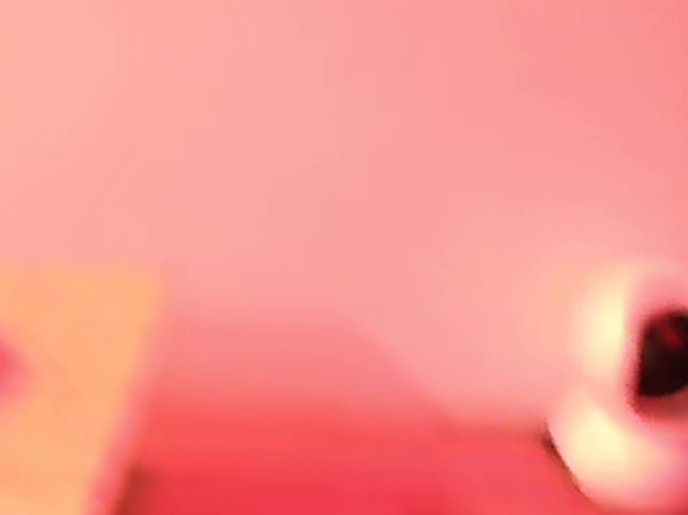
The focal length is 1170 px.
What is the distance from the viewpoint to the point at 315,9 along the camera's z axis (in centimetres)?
66.1

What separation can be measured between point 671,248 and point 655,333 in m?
0.074

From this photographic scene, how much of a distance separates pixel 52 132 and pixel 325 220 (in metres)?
0.170

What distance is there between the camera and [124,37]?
26.30 inches

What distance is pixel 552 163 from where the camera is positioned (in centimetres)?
69.4

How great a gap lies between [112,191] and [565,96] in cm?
26.4

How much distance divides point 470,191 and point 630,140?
0.089 metres

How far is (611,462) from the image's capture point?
2.203 feet

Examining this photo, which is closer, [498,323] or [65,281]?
[65,281]

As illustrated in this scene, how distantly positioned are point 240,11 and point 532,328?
0.257 meters

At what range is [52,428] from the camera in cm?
44.3

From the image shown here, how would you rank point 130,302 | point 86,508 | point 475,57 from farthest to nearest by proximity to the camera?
1. point 475,57
2. point 130,302
3. point 86,508

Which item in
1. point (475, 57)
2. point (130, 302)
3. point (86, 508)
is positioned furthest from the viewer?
point (475, 57)

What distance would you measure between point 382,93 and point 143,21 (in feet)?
0.460

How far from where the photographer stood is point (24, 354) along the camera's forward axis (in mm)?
500

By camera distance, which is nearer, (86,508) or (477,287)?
(86,508)

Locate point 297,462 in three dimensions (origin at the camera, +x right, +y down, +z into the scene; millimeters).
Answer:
(-27, 124, 702)

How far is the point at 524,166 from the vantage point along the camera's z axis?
69.4 cm

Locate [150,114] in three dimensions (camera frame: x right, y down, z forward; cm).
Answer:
(-11.2, -8.4, 68.5)

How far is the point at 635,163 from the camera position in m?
0.693

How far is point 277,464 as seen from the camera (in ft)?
2.288

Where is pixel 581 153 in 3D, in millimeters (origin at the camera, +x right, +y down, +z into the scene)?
(131, -57, 691)

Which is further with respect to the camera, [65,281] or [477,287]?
[477,287]
